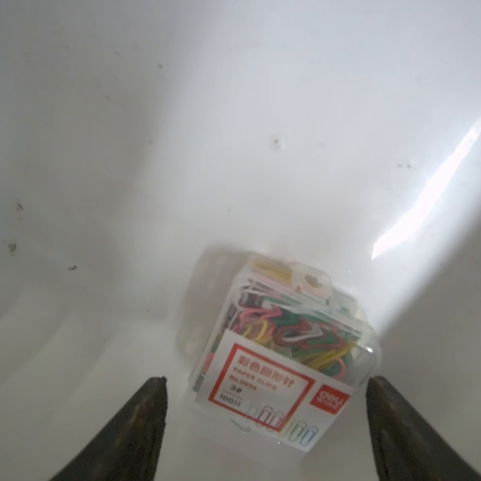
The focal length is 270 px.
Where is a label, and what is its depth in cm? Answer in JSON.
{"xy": [281, 399], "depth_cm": 9.6}
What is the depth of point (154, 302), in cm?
11.6
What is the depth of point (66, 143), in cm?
9.9
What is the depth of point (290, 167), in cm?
9.2
